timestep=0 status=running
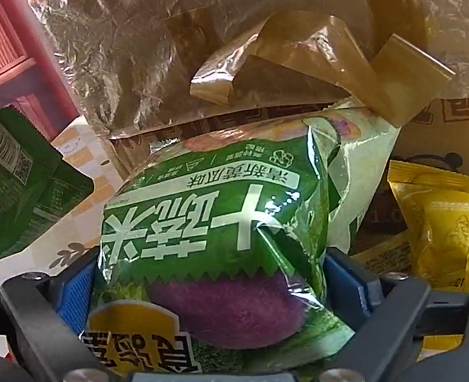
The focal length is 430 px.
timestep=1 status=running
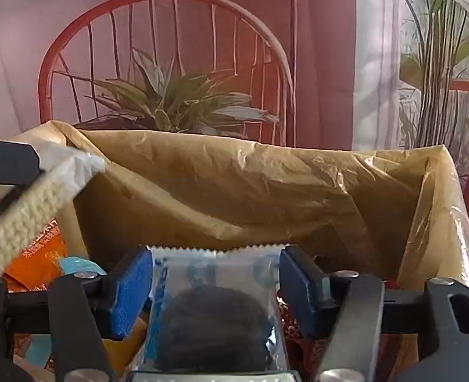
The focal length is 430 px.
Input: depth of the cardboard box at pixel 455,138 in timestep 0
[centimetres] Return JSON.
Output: {"result_cm": 21.9}
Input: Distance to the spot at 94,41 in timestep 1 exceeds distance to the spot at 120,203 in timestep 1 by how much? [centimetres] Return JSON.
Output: {"result_cm": 26.6}
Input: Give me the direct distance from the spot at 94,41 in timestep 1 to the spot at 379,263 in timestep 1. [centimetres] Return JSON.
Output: {"result_cm": 52.0}
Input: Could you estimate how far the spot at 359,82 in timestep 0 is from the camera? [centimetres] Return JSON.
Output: {"result_cm": 17.9}
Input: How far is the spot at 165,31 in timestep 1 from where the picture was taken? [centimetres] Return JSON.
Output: {"result_cm": 60.6}
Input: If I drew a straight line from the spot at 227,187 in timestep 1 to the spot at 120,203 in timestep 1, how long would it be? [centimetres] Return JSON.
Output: {"result_cm": 9.1}
